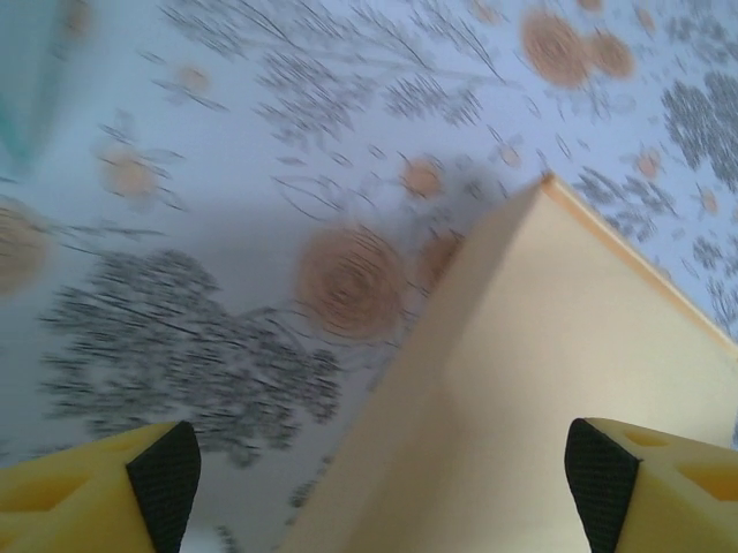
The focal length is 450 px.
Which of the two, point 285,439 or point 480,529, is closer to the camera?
point 480,529

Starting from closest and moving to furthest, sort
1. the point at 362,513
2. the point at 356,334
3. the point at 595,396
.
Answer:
1. the point at 362,513
2. the point at 595,396
3. the point at 356,334

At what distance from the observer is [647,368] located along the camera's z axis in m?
0.139

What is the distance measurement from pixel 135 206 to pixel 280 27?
0.091 metres

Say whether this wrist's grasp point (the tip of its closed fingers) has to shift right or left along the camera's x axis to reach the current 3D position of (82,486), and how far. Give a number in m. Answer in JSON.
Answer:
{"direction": "left", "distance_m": 0.045}

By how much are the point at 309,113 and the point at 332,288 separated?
0.067m

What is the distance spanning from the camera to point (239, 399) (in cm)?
13.5

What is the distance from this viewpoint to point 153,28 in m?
0.154

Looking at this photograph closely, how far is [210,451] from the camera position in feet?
0.423

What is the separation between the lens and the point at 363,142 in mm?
174

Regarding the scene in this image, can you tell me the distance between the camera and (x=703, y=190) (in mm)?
248

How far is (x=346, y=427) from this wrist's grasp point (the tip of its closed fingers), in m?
0.054

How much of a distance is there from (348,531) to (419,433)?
2.7 centimetres

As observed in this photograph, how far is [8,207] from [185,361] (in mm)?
65

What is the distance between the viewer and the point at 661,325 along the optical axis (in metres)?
0.144

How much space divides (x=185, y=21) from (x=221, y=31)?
0.013 m

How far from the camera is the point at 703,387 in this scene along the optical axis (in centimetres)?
14.7

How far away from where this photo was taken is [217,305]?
0.139 m

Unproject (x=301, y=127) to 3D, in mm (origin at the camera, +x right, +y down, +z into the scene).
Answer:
(-26, -55, 165)

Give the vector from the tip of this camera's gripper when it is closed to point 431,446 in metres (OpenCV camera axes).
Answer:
(0.013, 0.007, 0.016)

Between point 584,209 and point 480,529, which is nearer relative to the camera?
point 480,529

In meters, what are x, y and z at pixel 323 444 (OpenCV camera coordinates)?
(-0.016, 0.052, 0.141)

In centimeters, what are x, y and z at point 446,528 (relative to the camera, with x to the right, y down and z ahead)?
(1.8, 6.1, 10.8)

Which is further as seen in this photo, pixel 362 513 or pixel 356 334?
pixel 356 334

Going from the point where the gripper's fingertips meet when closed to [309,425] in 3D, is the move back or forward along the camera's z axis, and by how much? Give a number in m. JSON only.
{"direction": "forward", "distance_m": 0.047}

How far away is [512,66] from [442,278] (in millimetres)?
119

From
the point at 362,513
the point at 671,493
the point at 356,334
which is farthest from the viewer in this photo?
the point at 356,334
